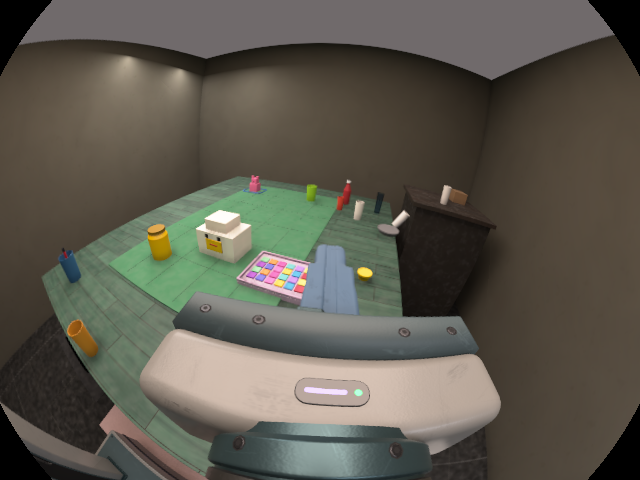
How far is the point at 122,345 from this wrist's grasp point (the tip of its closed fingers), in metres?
0.734

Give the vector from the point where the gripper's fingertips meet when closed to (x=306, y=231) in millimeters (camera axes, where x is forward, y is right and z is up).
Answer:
(1059, -84, 61)

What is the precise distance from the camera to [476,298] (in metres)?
1.516

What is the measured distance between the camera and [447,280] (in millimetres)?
1448

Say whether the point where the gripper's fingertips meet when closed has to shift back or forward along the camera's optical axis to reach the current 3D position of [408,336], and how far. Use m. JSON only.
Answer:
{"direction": "back", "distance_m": 0.098}

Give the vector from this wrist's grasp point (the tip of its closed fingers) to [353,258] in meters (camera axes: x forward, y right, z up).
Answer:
(0.881, 0.156, -0.077)

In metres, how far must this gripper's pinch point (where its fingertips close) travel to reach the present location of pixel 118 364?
0.709

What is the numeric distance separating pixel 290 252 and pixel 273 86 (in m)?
2.146

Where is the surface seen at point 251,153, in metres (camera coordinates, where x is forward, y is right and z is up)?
(2.475, -0.858, 1.084)

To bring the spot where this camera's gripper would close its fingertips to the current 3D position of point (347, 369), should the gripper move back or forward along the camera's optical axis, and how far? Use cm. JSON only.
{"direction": "back", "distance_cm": 11.1}

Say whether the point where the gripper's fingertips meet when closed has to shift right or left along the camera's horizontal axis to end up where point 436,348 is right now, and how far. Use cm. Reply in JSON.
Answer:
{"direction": "right", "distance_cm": 3.2}

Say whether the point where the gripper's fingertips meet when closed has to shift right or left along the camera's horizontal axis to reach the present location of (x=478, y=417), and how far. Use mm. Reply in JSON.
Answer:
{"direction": "right", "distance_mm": 37}

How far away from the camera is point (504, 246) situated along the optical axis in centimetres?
126.1

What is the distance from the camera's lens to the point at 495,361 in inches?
38.43

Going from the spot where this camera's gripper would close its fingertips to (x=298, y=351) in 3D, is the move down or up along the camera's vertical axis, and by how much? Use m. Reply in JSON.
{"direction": "down", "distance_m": 0.020}

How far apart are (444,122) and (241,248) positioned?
2251 mm

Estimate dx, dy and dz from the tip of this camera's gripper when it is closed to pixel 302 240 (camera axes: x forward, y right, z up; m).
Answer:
(0.960, -0.098, 0.010)

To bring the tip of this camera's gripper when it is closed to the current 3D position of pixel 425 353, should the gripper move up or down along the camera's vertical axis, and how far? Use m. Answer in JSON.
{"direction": "down", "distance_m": 0.024}

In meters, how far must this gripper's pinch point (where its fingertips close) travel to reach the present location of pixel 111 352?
0.751

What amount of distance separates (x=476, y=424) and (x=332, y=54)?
266.6 cm
